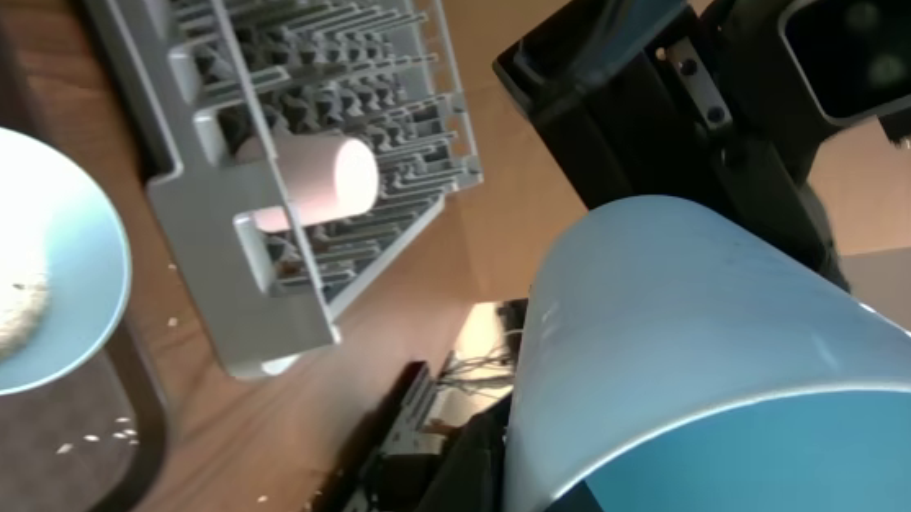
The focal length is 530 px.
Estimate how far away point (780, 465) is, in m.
0.107
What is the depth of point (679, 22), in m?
0.171
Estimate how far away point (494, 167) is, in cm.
95.2
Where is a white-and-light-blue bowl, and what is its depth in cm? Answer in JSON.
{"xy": [51, 210], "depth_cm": 27.4}
